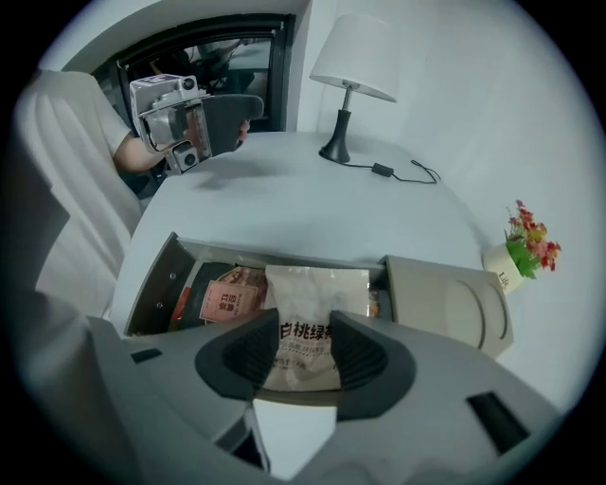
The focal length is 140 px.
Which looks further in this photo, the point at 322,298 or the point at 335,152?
the point at 335,152

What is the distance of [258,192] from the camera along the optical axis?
25.2 centimetres

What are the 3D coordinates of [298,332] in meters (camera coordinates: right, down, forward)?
(-0.004, 0.071, 0.097)

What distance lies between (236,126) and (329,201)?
19.4 centimetres

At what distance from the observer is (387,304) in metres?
0.101

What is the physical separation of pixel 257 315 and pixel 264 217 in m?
0.160

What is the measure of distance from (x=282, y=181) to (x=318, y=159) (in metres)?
0.155

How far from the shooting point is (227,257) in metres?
0.133

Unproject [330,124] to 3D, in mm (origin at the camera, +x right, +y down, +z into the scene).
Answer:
(120, -519, 537)

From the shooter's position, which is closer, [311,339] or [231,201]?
[311,339]

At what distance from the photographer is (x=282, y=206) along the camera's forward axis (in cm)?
23.5

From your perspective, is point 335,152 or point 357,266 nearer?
point 357,266

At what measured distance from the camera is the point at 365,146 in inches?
20.07

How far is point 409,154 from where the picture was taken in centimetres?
58.1

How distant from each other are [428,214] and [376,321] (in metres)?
0.351

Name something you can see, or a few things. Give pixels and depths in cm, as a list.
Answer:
- white packet (312, 294): 10.5 cm

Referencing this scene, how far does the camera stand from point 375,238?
215 mm

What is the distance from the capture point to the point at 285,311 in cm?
10.2
